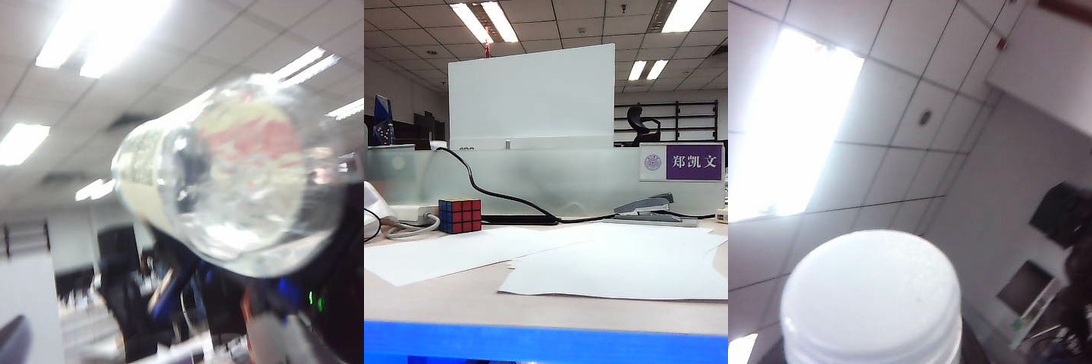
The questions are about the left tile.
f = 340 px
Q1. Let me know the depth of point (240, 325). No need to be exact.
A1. Approx. 111 centimeters.

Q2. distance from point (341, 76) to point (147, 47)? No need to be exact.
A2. Approx. 232 centimeters.

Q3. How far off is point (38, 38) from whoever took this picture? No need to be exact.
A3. Approx. 221 centimeters.

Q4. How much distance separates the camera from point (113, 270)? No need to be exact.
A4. Approx. 237 centimeters.

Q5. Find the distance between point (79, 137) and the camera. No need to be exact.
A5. Approx. 386 centimeters.

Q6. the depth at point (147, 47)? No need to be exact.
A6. Approx. 255 centimeters.

